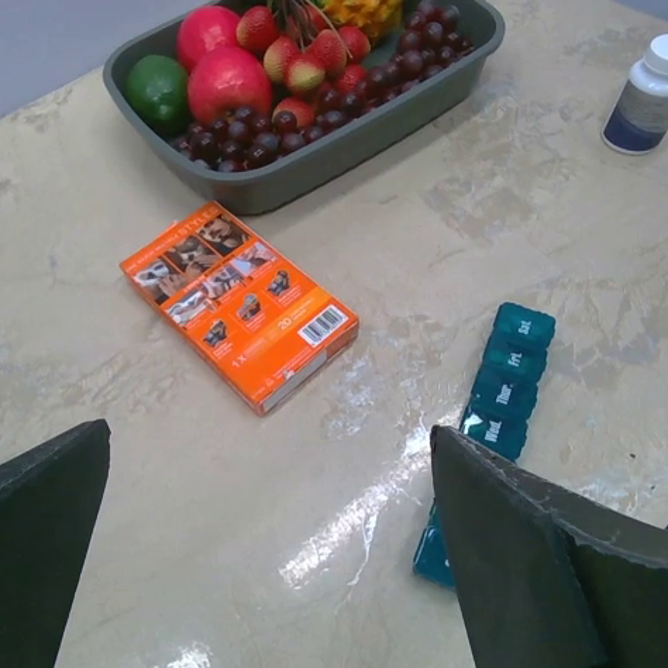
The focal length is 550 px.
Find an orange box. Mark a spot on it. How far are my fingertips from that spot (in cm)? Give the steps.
Where the fingertips would meet: pixel (267, 433), depth ≈ 14.8 cm
Orange box: pixel (247, 309), depth ≈ 40.8 cm
Forward = object depth - fingertip depth = 40.8 - 14.8 = 26.0 cm
Right of the fingertips ≈ -2.9 cm
Down from the fingertips ≈ -4.9 cm
Straight-line distance = sqrt(forward^2 + right^2 + down^2) = sqrt(26.0^2 + (-2.9)^2 + (-4.9)^2) = 26.6 cm
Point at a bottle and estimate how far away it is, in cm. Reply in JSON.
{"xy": [663, 76], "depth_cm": 43.5}
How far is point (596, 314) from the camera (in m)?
0.411
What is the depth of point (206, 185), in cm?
45.5
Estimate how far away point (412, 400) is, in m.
0.386
